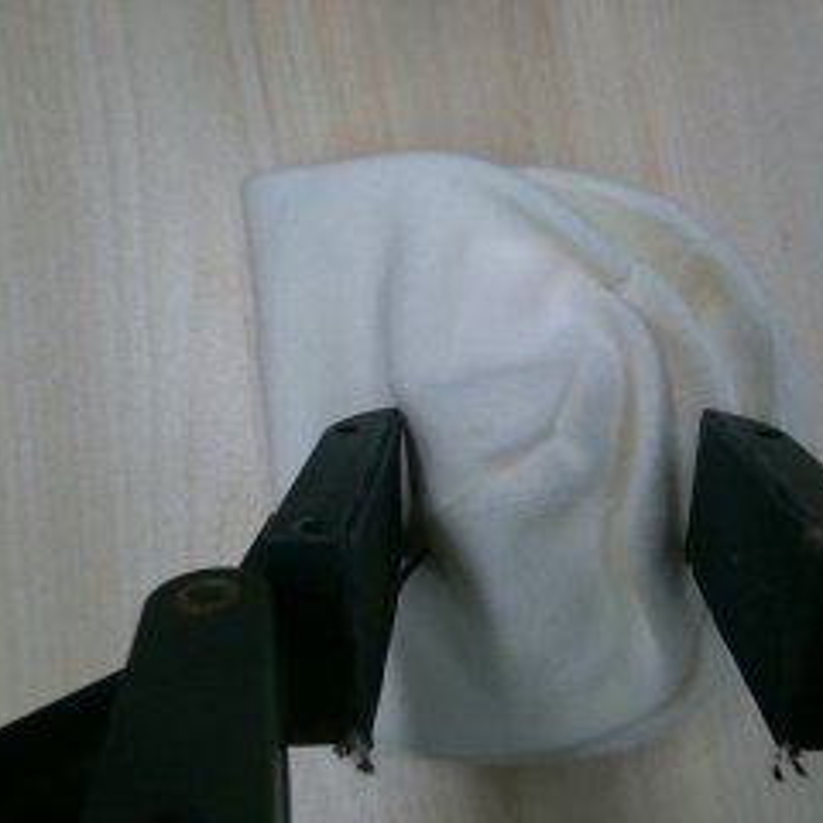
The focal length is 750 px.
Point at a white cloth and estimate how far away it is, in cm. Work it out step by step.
Location: (509, 300)
Edge pixels: (507, 171), (568, 754)
Apparent size = √((568 − 507)² + (754 − 171)²) = 586 px
True size ≈ 7.9 cm
Distance from the camera = focal length × true size ÷ apparent size = 750 × 7.9 ÷ 586 = 10.1 cm
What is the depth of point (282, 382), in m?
0.115
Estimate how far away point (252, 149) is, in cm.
13.6
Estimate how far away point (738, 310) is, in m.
0.107
